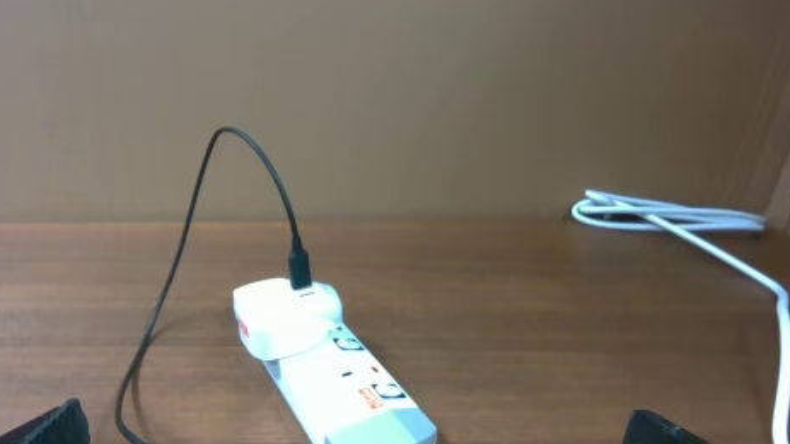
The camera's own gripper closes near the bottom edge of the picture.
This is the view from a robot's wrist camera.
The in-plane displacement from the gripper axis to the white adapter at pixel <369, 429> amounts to 0.3 inches right and 6.5 inches down.
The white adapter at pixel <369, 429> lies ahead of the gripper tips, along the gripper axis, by 6.7 inches.
